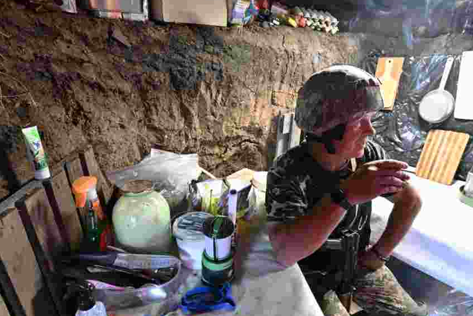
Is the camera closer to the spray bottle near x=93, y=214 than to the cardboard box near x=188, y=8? yes
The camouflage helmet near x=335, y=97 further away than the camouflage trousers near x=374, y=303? no
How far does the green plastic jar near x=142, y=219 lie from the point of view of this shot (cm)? 85.6 centimetres
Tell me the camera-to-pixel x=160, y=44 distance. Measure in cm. 120.6 centimetres
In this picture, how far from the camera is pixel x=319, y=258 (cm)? 108.5 centimetres
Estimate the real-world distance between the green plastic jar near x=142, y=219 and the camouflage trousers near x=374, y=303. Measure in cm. 90.4 centimetres
